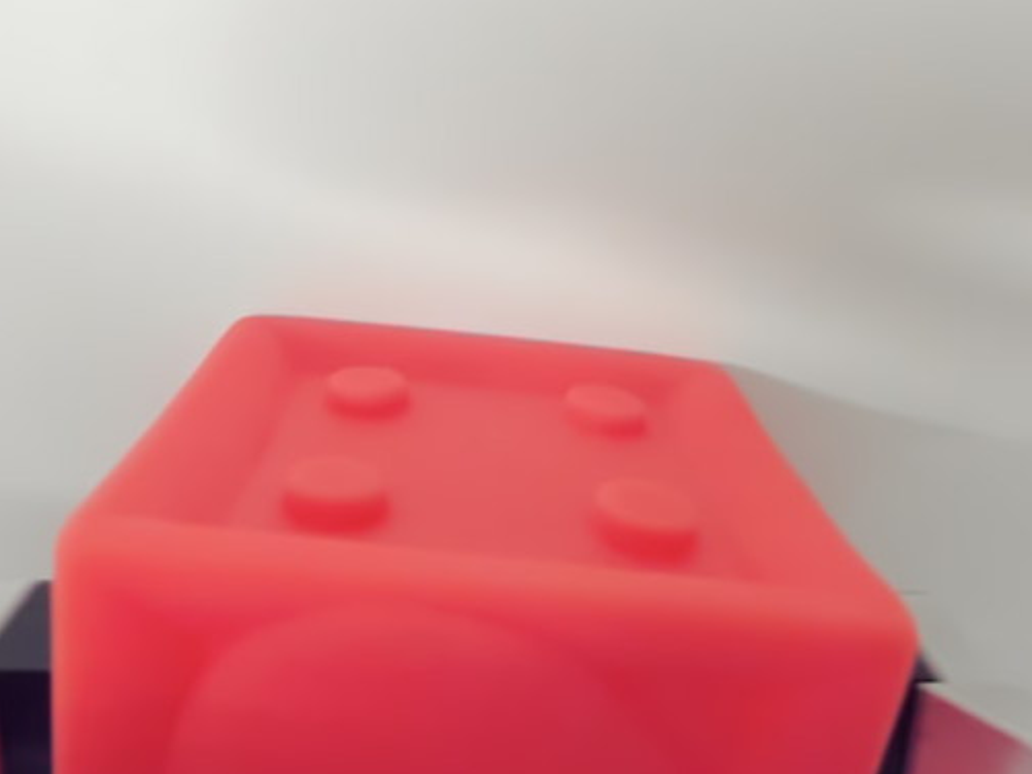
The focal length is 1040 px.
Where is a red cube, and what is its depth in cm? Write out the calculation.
Position in the image: (406, 579)
Edges: (58, 575), (874, 575)
Apparent size = 874 − 58 = 816 px
True size ≈ 5.8 cm
Depth = focal length × true size ÷ apparent size = 1040 × 5.8 ÷ 816 = 7.4 cm
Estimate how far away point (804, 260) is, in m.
0.110
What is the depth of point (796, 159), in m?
0.107
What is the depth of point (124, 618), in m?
0.071
